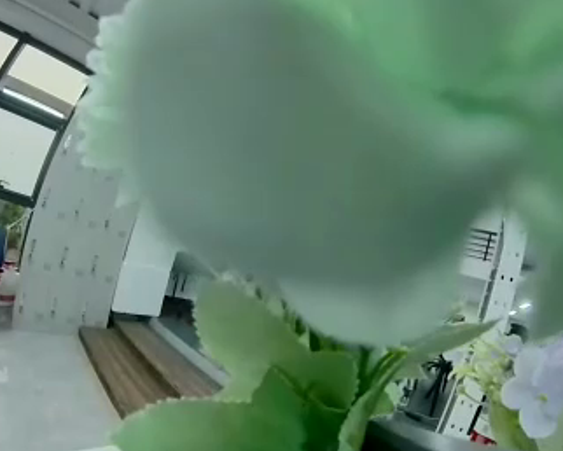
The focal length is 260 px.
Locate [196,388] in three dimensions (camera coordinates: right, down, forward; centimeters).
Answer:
(-63.7, 109.4, 159.0)

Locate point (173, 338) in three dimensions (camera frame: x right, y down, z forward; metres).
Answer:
(-1.049, 1.007, 2.292)

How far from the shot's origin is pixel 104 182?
2344mm

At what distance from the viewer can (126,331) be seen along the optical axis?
2.248 metres

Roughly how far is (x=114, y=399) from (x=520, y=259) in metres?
2.056

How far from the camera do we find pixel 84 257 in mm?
2229

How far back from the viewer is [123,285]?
2487 mm

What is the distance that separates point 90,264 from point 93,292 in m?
0.267

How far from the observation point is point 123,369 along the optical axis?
1660 mm

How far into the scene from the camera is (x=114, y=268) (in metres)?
2.432

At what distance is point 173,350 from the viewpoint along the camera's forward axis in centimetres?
214.5

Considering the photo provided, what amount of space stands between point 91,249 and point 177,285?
1.132 m

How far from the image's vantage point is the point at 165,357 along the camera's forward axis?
1.942 meters

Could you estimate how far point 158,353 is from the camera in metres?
1.967

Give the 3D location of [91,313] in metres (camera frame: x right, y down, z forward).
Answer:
(-1.866, 0.735, 2.252)
